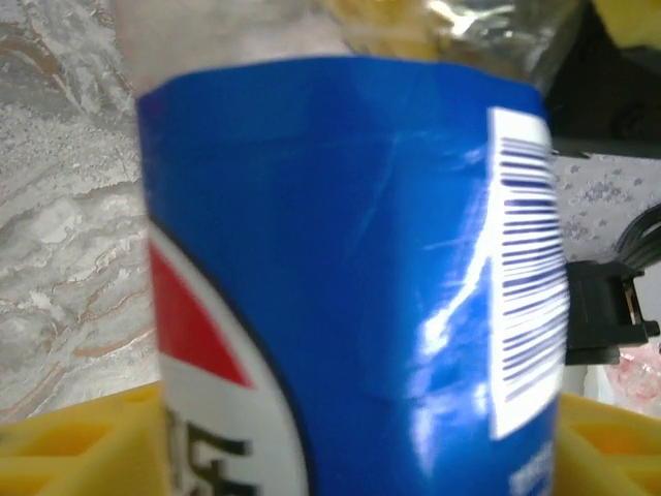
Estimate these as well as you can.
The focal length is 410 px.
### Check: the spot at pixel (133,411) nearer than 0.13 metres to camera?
Yep.

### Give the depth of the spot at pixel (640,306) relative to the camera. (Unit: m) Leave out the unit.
0.318

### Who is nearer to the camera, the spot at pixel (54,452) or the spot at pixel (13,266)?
spot at pixel (54,452)

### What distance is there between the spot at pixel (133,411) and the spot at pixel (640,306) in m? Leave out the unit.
0.372

